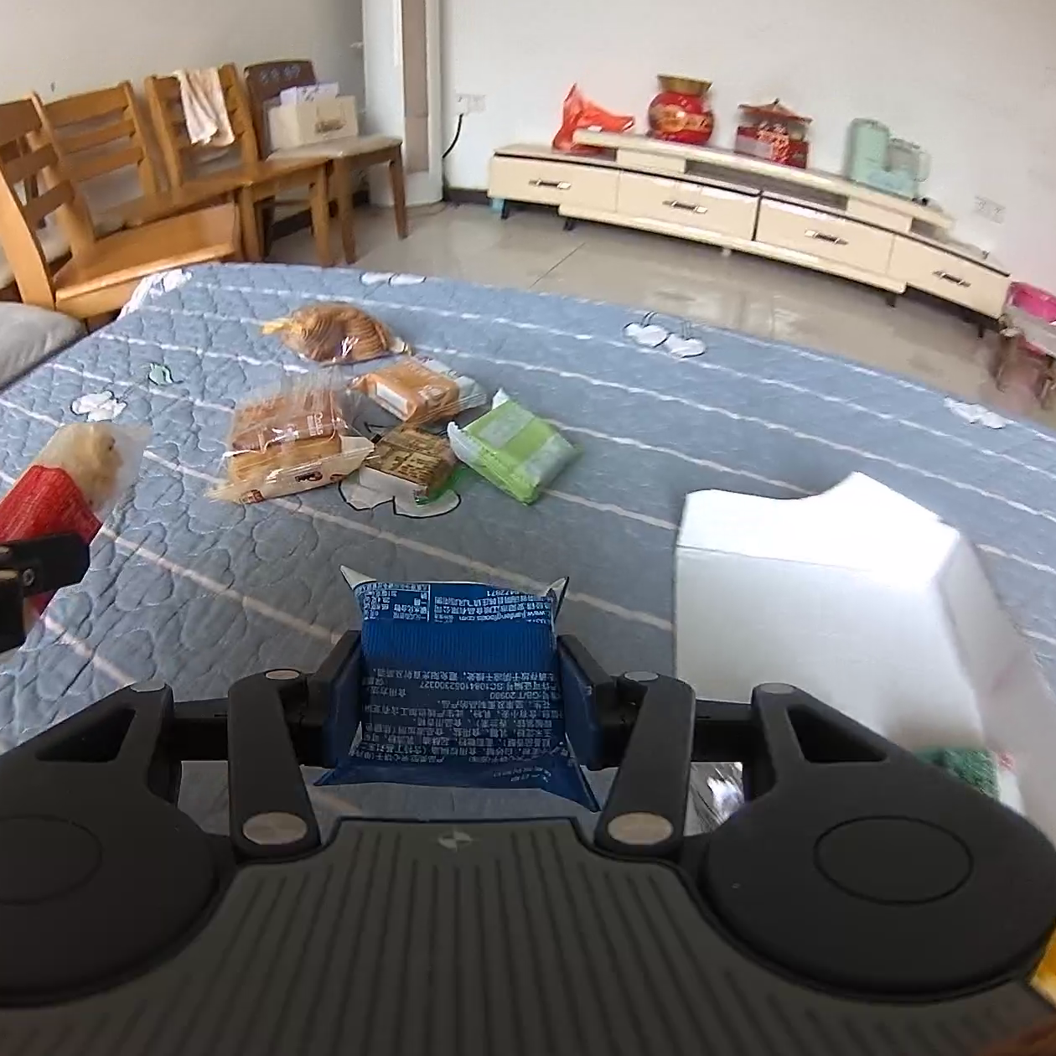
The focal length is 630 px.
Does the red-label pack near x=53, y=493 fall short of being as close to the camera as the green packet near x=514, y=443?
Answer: no
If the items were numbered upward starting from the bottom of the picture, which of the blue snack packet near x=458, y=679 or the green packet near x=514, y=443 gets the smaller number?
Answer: the blue snack packet
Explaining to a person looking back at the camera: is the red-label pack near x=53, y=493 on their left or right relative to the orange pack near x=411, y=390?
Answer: right
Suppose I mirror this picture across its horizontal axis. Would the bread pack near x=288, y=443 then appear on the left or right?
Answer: left
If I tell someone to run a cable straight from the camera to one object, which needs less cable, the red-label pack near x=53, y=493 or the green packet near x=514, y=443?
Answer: the red-label pack
